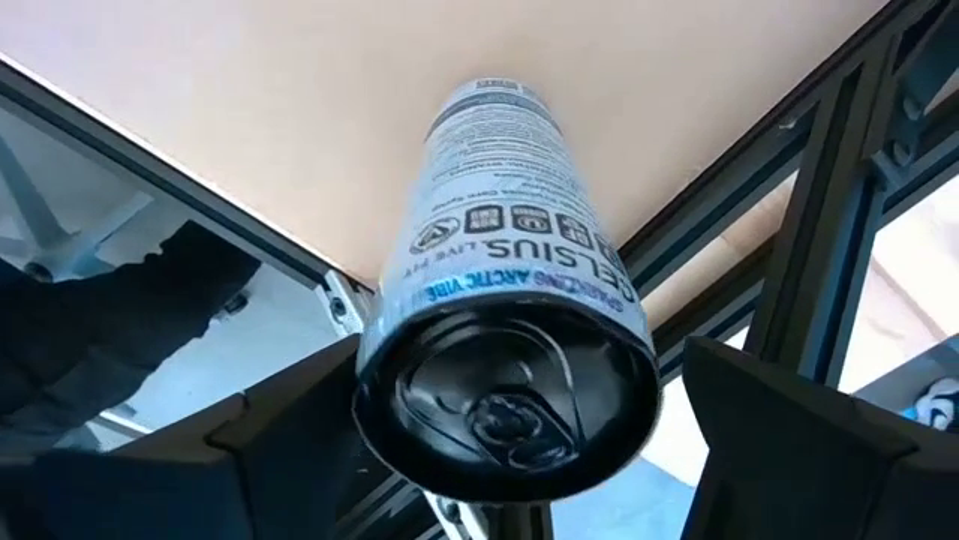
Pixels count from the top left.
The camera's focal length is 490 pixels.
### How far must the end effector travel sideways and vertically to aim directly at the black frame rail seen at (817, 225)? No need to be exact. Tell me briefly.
About 10 cm to the right and 2 cm up.

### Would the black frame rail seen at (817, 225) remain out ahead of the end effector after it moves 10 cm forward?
no

